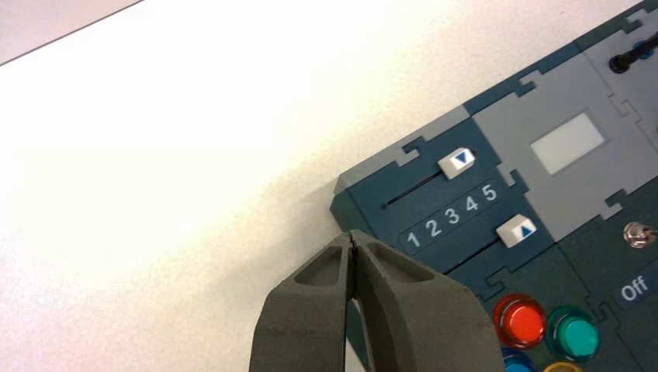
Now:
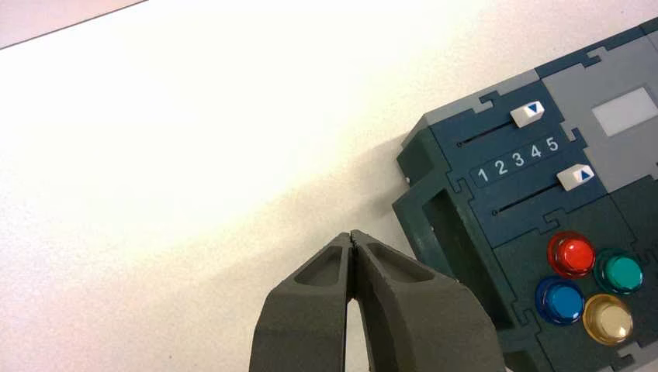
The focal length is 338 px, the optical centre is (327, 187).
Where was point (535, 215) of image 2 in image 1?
[476, 280]
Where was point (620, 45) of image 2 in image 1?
[555, 66]
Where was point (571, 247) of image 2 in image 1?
[518, 315]
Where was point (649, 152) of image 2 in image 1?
[596, 188]
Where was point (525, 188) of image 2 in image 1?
[463, 249]
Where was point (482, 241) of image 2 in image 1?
hidden
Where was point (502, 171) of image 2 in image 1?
[435, 233]
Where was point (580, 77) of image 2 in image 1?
[514, 108]
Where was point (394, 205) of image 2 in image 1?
hidden
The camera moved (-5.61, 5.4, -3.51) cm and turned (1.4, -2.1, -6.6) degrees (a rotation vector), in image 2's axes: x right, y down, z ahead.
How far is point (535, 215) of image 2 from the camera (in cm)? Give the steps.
In image 1: (476, 280)
Lens distortion: small
Corrected for the turn = (476, 280) rotated by (-1.4, 2.1, 6.6) degrees = (480, 308)
Parallax in y = 308 - 215 = 93 px
Pixels from centre = 308 - 187 = 121 px
Depth = (focal length * move down - pixels from centre * move ahead) / parallax = (338 * 5.4 - 121 * (-3.51)) / 93 = (1825.2 - (-424.71)) / 93 = 2249.91 / 93 = 24.2 cm
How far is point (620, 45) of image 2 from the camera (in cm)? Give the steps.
In image 1: (555, 66)
Lens distortion: small
Corrected for the turn = (555, 66) rotated by (-1.4, 2.1, 6.6) degrees = (584, 100)
Parallax in y = 100 - 45 = 55 px
Pixels from centre = 100 - 187 = -87 px
Depth = (focal length * move down - pixels from centre * move ahead) / parallax = (338 * 5.4 - (-87) * (-3.51)) / 55 = (1825.2 - 305.37) / 55 = 1519.83 / 55 = 27.6 cm
